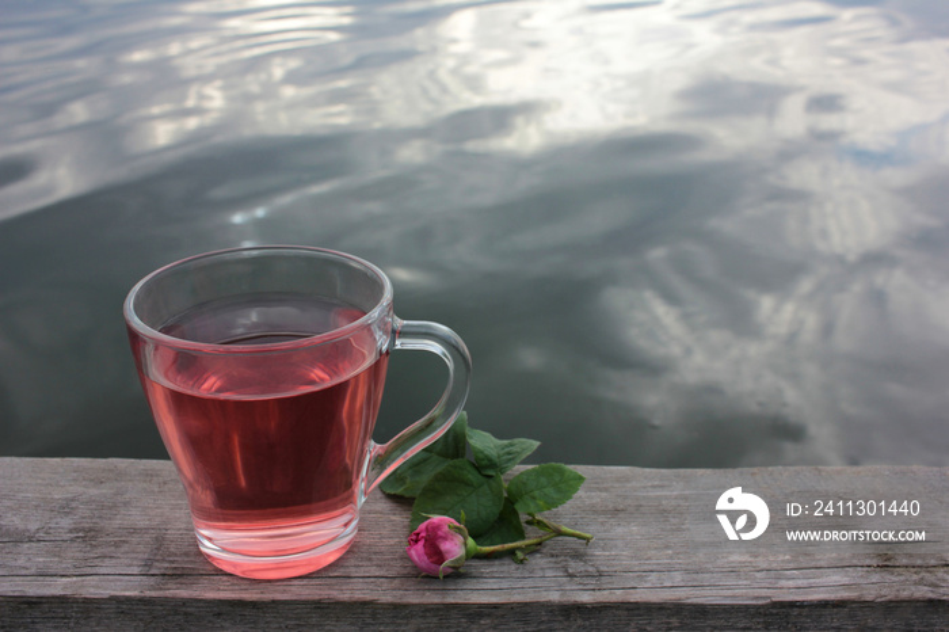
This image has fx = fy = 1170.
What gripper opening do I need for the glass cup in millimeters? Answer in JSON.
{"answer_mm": 104}

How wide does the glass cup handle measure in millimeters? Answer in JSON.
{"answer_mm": 32}

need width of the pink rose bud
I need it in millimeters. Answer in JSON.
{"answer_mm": 18}

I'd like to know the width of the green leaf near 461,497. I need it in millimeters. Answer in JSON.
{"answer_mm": 27}

